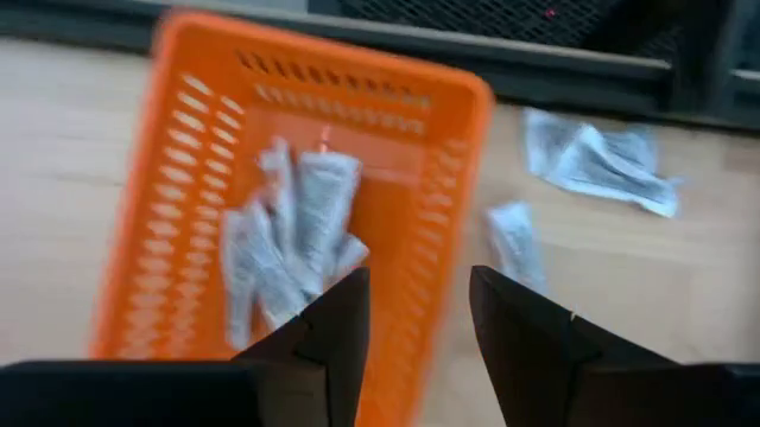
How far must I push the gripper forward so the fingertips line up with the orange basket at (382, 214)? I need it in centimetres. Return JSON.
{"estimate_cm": 6.9}

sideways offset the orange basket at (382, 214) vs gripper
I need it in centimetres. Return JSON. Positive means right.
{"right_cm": -1.0}

